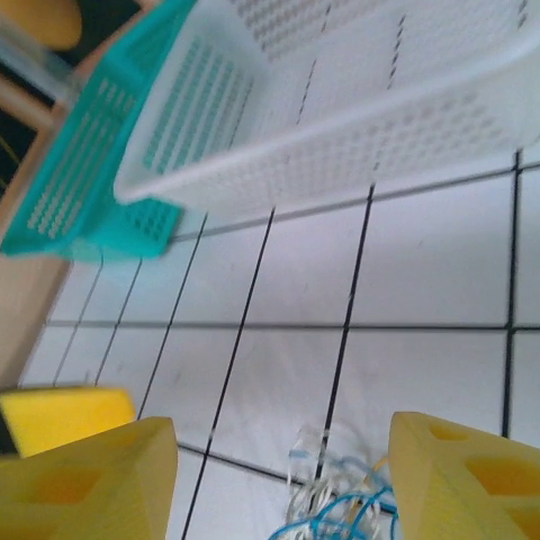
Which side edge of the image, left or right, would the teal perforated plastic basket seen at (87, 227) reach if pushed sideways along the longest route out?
Right
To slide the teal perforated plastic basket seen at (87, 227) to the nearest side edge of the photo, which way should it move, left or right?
Left
